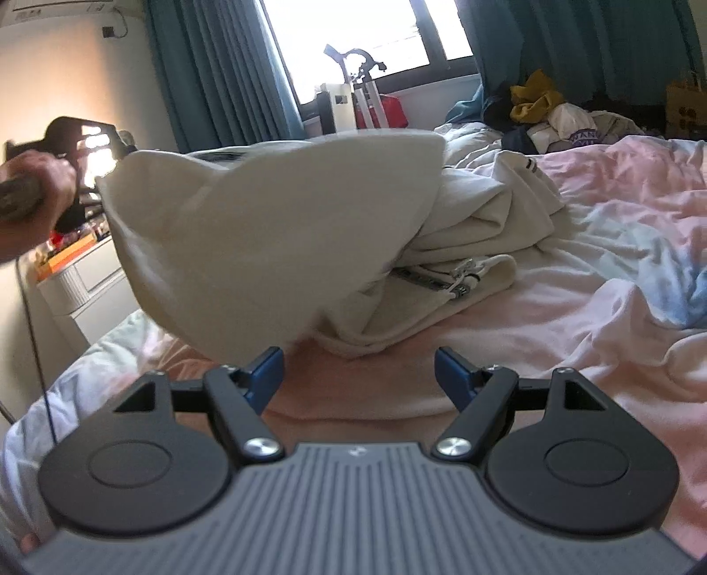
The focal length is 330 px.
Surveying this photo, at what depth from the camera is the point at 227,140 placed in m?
1.704

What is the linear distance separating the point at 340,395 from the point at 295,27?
6.459 ft

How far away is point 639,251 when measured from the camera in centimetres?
24.5

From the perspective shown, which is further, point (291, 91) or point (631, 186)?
point (291, 91)

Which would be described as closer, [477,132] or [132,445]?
[132,445]

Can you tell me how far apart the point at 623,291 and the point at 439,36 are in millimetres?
1716

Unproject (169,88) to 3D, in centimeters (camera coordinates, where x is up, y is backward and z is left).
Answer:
(120.1, -159.9, 121.9)

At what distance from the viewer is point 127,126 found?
140.0cm

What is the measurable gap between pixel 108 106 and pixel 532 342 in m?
2.110

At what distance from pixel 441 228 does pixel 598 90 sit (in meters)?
1.533

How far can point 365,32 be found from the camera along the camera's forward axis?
1.426 m

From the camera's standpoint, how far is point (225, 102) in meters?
1.582

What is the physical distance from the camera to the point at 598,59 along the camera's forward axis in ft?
3.209

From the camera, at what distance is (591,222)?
0.315 m

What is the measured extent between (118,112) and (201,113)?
0.534 m

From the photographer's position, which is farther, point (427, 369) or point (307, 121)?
point (307, 121)

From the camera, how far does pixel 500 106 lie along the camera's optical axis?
40.86 inches

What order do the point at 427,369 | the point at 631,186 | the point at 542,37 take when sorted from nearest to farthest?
the point at 427,369 < the point at 631,186 < the point at 542,37

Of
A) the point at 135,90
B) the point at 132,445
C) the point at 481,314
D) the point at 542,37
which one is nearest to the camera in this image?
the point at 132,445

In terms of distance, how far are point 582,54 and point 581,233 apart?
1431 mm

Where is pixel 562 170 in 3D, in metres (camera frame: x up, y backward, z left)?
(0.159, -0.411, -0.306)

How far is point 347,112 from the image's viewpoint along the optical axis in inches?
41.40

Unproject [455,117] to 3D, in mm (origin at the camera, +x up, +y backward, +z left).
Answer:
(660, -1225, -398)
